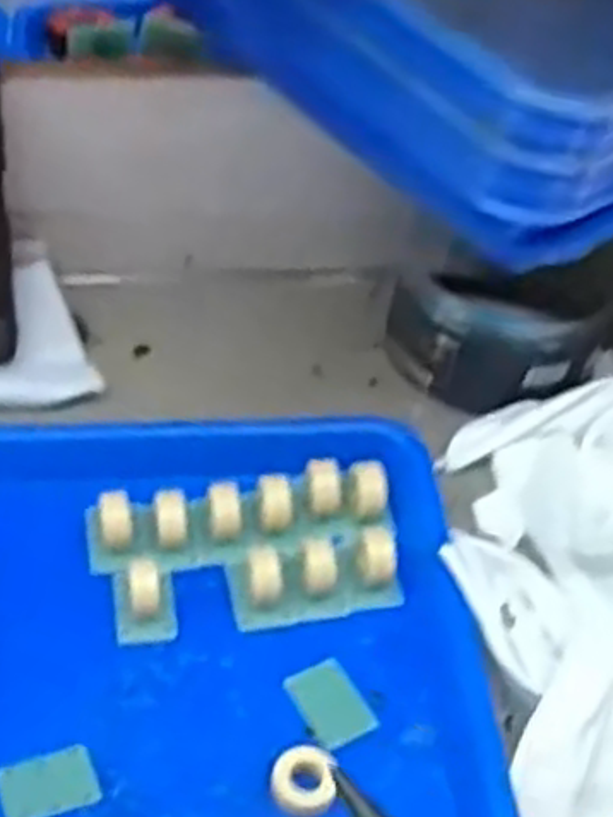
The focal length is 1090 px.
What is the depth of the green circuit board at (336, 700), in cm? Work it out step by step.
Edge pixels: (311, 665), (354, 744)
Physical size: about 4.1 cm
Size in pixels = sqrt((354 - 311)^2 + (744 - 665)^2) = 90 px
Depth = focal length * physical size / size in pixels = 1090 * 4.1 / 90 = 49.7 cm
